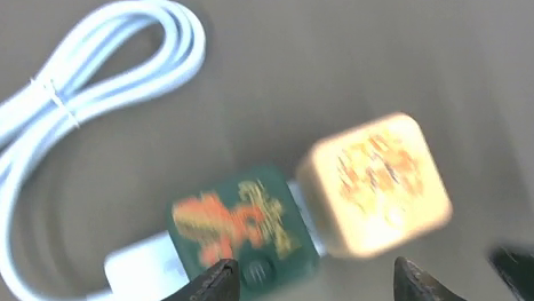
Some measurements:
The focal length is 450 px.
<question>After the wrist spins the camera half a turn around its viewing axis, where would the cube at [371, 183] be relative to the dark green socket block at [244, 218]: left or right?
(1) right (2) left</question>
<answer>2</answer>
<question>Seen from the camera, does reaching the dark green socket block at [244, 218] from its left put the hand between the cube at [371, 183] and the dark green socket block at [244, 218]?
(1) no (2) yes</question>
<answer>1</answer>
